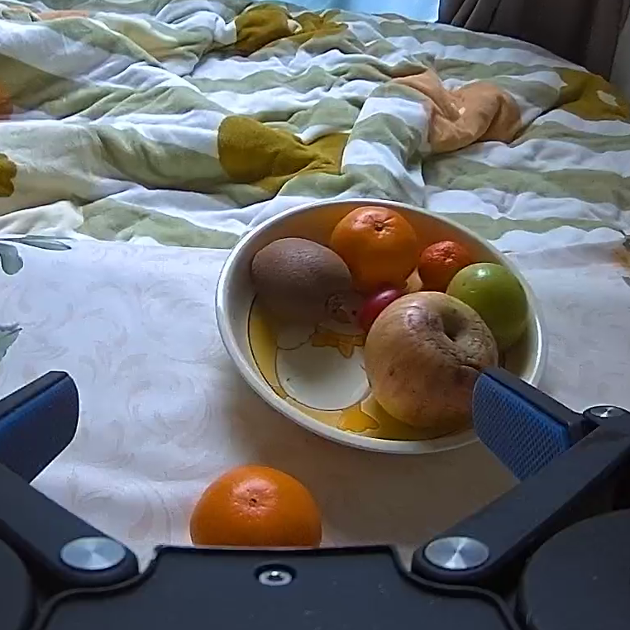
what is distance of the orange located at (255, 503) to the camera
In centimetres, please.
24.1 cm.
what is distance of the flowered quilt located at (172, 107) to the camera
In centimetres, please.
84.3 cm.
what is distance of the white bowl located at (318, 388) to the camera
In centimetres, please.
33.5 cm.
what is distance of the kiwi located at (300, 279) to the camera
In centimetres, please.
35.0 cm.
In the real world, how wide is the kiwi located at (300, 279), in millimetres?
My estimate is 58 mm.
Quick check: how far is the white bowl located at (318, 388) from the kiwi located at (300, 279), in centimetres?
Close to 6.2 cm.
